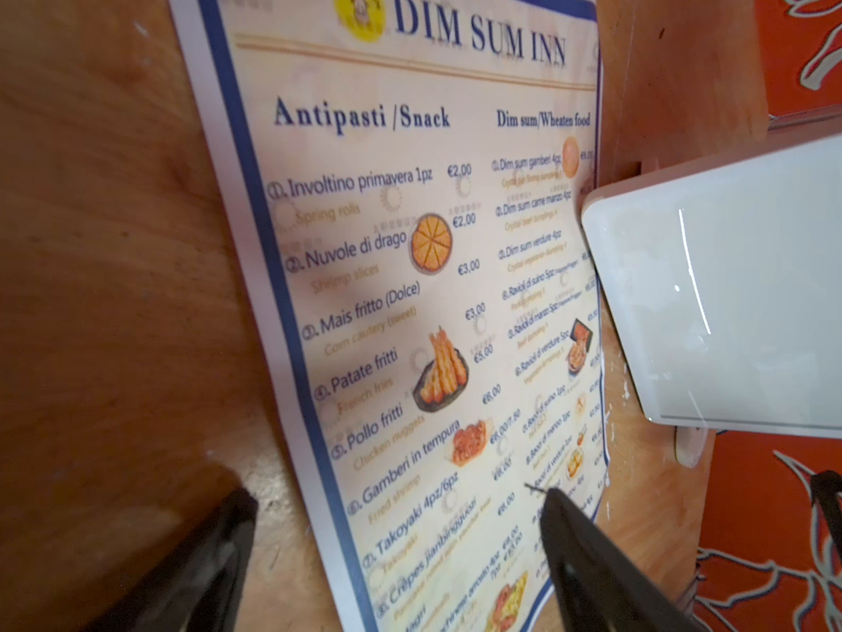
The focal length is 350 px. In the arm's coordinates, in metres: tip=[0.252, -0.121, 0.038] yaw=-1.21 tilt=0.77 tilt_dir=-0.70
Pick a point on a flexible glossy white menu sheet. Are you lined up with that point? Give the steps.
Flexible glossy white menu sheet: at (401, 124)
Spot straight below the gripper: (347, 467)
Error right in the picture ≈ 0.020 m
Error up in the picture ≈ 0.101 m
Picture right, in the arm's axes = (cos(yaw), sin(yaw)) = (cos(-1.21), sin(-1.21)) = (0.353, -0.936)
Picture up, in the arm's axes = (-sin(yaw), cos(yaw)) = (0.936, 0.353)
Move = error right * picture right + error up * picture up = 0.020 * (0.353, -0.936) + 0.101 * (0.936, 0.353) = (0.102, 0.017) m
Goal = tip + move = (0.252, -0.121) + (0.102, 0.017) = (0.354, -0.104) m
Distance to move = sqrt(0.102^2 + 0.017^2) = 0.103 m
Lined up (within 0.02 m)? 0.103 >= 0.02, so no
